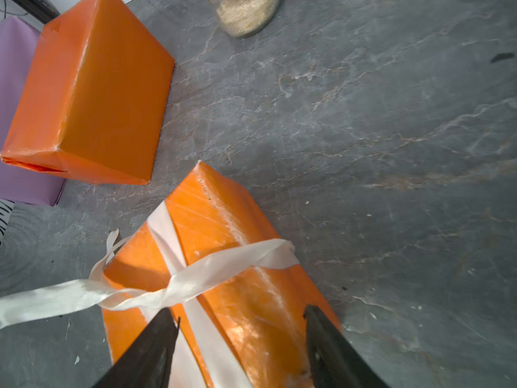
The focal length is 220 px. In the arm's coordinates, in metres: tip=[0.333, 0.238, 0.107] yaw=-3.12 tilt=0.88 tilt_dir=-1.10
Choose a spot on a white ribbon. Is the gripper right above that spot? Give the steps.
White ribbon: pixel (65, 298)
Going straight down, the gripper lands at: (254, 310)
Gap right in the picture: about -0.124 m
Gap up in the picture: about 0.001 m
Picture right, in the arm's axes = (cos(yaw), sin(yaw)) = (cos(-3.12), sin(-3.12)) = (-1.000, -0.022)
Picture up, in the arm's axes = (-sin(yaw), cos(yaw)) = (0.022, -1.000)
Move = gap right * picture right + gap up * picture up = -0.124 * (-1.000, -0.022) + 0.001 * (0.022, -1.000) = (0.124, 0.002) m
Target = tip + move = (0.333, 0.238) + (0.124, 0.002) = (0.457, 0.240) m
Length of the move = sqrt(0.124^2 + 0.002^2) = 0.124 m
Lined up (within 0.02 m)? 0.124 >= 0.02, so no
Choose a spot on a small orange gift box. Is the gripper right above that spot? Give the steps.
Small orange gift box: pixel (84, 132)
Going straight down, the gripper lands at: (254, 310)
Gap right in the picture: about -0.175 m
Gap up in the picture: about 0.137 m
Picture right, in the arm's axes = (cos(yaw), sin(yaw)) = (cos(-3.12), sin(-3.12)) = (-1.000, -0.022)
Picture up, in the arm's axes = (-sin(yaw), cos(yaw)) = (0.022, -1.000)
Move = gap right * picture right + gap up * picture up = -0.175 * (-1.000, -0.022) + 0.137 * (0.022, -1.000) = (0.178, -0.133) m
Target = tip + move = (0.333, 0.238) + (0.178, -0.133) = (0.511, 0.105) m
Length of the move = sqrt(0.178^2 + (-0.133)^2) = 0.222 m
Lined up (within 0.02 m)? 0.222 >= 0.02, so no
